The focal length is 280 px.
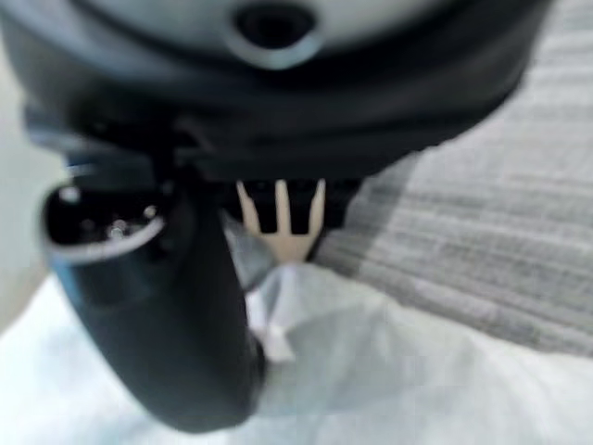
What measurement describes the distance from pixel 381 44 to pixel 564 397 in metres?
0.218

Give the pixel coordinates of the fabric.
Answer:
[418, 371]

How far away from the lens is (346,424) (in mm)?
136

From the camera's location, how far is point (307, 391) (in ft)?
0.448

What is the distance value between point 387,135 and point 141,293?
0.200ft

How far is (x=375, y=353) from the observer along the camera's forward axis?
15.8cm

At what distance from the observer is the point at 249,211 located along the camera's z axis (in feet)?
0.533

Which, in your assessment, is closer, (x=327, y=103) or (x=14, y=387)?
(x=327, y=103)

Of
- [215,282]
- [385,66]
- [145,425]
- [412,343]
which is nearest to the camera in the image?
[385,66]

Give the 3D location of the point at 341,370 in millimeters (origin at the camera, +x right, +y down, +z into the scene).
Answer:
(25, 72, 146)

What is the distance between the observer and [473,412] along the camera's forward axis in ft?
0.448

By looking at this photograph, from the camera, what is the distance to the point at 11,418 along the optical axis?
0.115 meters

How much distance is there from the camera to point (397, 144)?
61 mm

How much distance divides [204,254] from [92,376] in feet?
0.362

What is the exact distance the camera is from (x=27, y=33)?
3.9 centimetres

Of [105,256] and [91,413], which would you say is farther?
[91,413]

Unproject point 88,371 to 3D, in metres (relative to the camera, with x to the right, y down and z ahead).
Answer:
(-0.094, 0.064, 0.128)
